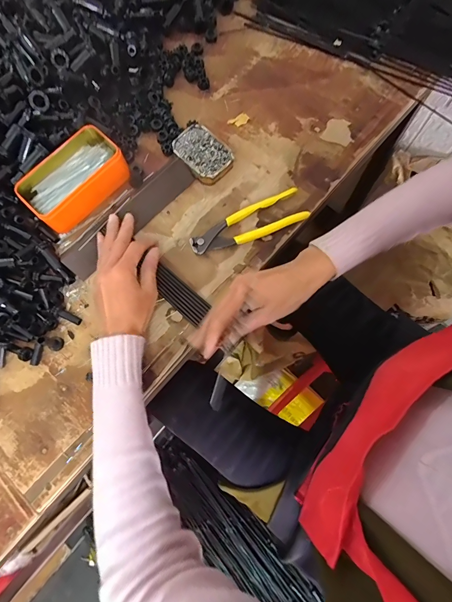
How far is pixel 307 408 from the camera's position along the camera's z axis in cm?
105.9

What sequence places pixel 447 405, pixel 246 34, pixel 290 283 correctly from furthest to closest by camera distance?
pixel 246 34 > pixel 290 283 > pixel 447 405

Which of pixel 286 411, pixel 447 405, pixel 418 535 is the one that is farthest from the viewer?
pixel 286 411

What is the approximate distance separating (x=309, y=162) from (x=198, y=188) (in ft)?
0.546

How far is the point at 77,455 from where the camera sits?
0.384m

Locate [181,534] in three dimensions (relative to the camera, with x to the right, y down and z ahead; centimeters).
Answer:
(-4.4, 23.3, 31.6)

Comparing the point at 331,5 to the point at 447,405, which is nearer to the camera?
the point at 447,405

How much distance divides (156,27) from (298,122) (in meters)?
0.287

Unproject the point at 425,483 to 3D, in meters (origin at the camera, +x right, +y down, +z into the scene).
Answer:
(0.137, 0.125, 0.218)

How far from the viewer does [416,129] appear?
64.5 cm

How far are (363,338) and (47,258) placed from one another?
1.531ft

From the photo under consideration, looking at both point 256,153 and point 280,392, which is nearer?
point 256,153

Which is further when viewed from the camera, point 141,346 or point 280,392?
point 280,392

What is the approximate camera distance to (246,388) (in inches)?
42.23

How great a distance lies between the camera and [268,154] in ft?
1.543

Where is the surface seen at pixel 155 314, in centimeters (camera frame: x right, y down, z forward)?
(-9.4, 1.8, 42.3)

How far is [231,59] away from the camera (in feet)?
1.651

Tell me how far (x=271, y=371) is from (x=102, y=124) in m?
0.868

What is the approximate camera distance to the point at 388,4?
469 millimetres

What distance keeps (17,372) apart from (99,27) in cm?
53.5

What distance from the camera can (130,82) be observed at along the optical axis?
0.483 meters

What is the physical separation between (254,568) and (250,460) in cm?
61.9

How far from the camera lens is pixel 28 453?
1.267 feet
